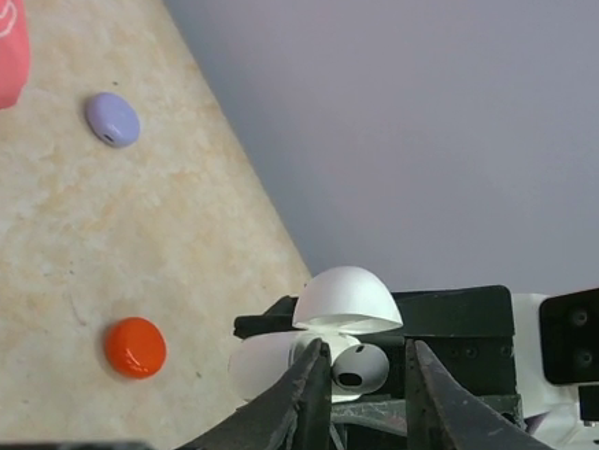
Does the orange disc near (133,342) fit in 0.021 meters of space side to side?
nope
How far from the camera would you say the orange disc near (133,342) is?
0.407 meters
